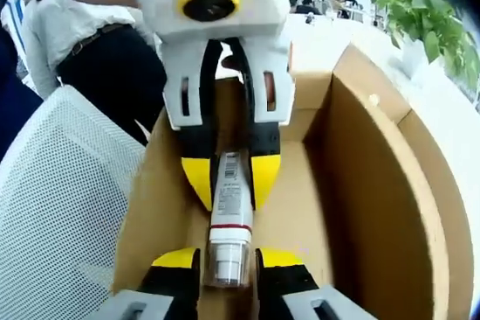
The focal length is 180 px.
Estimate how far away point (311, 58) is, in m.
0.356
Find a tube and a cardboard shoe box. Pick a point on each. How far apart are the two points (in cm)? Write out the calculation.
Tube: pixel (231, 211), depth ≈ 12.7 cm
Cardboard shoe box: pixel (353, 205), depth ≈ 12.0 cm
Gap across the image ≈ 9.9 cm
Depth gap = 12.7 - 12.0 = 0.7 cm
Distance = sqrt(gap across the image^2 + depth gap^2) = sqrt(9.9^2 + 0.7^2) = 9.9 cm
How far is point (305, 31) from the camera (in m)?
0.544
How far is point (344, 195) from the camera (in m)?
0.136
